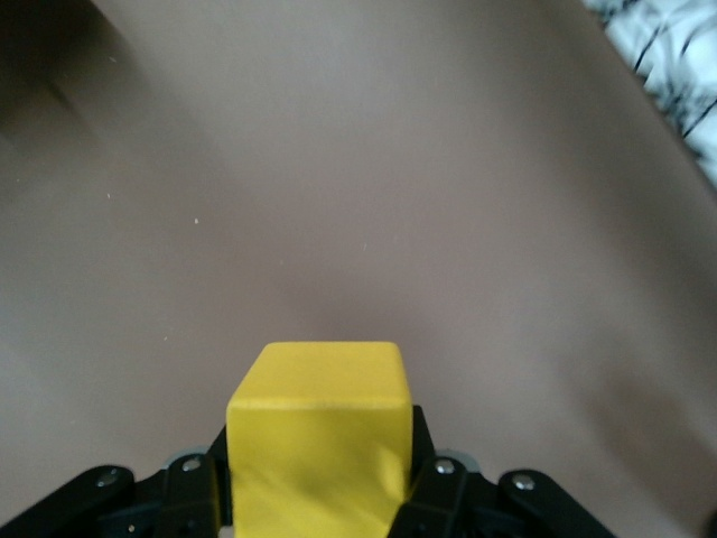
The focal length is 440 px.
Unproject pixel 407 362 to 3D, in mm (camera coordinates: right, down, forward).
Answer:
(54, 107, 508)

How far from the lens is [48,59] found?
1.508ft

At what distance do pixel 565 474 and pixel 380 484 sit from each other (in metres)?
0.516

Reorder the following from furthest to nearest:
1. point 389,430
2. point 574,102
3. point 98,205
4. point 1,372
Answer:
point 1,372 → point 98,205 → point 574,102 → point 389,430

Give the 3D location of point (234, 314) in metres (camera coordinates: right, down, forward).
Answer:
(-0.148, 0.051, 0.505)

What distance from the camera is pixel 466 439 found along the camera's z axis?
523mm

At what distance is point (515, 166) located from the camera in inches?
18.25

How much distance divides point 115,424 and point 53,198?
0.281 meters

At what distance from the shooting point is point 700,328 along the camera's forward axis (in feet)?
1.603

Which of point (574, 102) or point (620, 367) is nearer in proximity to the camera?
point (574, 102)

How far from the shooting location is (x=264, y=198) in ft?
1.572

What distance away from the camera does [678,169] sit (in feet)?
1.505

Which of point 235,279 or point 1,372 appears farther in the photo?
point 1,372

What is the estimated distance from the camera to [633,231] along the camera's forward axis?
47.2cm

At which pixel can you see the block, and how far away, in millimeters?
[316, 438], 114 millimeters

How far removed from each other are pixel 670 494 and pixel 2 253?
0.850 meters

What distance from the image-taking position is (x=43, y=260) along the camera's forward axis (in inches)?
19.73

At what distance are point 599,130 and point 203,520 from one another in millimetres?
504
